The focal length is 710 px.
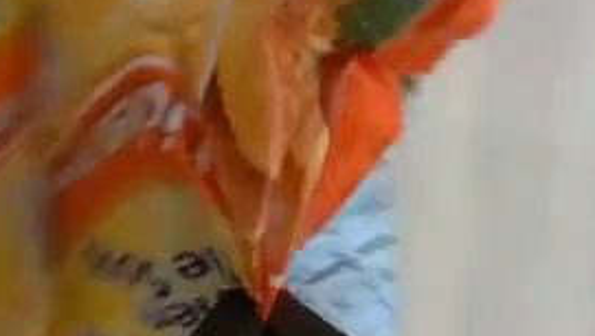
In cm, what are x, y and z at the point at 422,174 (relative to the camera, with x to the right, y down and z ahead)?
(3.7, 0.2, 22.6)

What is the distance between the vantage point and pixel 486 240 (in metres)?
0.242

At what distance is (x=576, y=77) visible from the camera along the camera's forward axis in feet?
0.850

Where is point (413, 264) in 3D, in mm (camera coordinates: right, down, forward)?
(35, 30, 226)

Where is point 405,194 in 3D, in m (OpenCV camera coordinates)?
(0.032, 0.008, 0.223)

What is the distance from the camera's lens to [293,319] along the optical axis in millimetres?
93

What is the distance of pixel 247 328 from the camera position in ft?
0.291

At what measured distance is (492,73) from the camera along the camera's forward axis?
239 millimetres

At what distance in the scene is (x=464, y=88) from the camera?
23.4 centimetres

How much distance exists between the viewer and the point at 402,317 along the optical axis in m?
0.225

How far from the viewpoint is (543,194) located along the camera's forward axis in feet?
0.834

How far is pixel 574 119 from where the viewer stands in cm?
26.0
